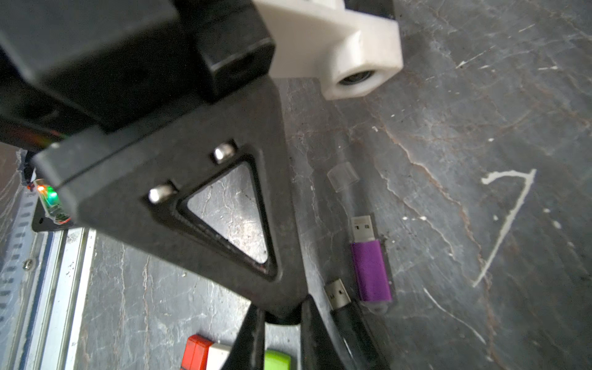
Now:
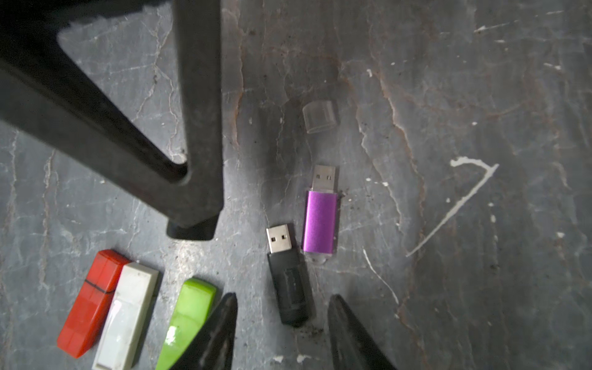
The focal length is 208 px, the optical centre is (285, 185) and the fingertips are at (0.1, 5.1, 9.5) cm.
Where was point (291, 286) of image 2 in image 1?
[362, 342]
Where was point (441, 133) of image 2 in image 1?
[460, 157]
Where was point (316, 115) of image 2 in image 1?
[340, 175]
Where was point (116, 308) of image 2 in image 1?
out of view
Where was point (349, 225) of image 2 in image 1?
[401, 267]
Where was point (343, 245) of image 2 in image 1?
[402, 288]
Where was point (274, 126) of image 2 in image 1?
[307, 194]
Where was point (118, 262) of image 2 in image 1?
[204, 345]
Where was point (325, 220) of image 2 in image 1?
[375, 267]
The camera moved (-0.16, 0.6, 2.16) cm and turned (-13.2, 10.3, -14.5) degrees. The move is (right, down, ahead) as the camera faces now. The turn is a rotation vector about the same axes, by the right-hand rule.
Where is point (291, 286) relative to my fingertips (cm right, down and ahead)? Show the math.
Same point in image 1: (362, 342)
Lens distortion: small
Corrected for the turn = (362, 342) rotated by (13.2, -10.3, 14.5) degrees = (286, 281)
Disparity in x = 286 - 291 = -5 px, too small to triangulate
Estimated depth: about 11.5 cm
Right of the camera: about 0.4 cm
Down from the camera: about 5.2 cm
Offset = (right, down, depth) - fingertips = (0.4, 5.2, 11.5) - (0.1, 5.1, 9.5) = (0.3, 0.1, 2.0) cm
Between the fingers? no
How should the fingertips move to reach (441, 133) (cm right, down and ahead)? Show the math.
Same point in image 1: (460, 157)
Lens distortion: small
Corrected for the turn = (460, 157) rotated by (13.2, -10.3, 14.5) degrees = (415, 150)
Disparity in x = 415 - 441 = -26 px
Pixels from centre = 415 - 285 = 130 px
Depth = (focal length * move right - pixels from centre * move ahead) / disparity = (208 * (-0.16) - 130 * 2.16) / (-26) = (-33.28 - 280.8) / (-26) = -314.08 / (-26) = 12.1 cm
Right of the camera = (x - centre x) * depth / focal length = (441 - 285) * 12.1 / 208 = 9.1 cm
Down from the camera = (y - centre y) * depth / focal length = (133 - 185) * 12.1 / 208 = -3.0 cm
Offset = (right, down, depth) - fingertips = (9.1, -3.0, 12.1) - (0.1, 5.1, 9.5) = (9.0, -8.1, 2.6) cm
Between the fingers? no
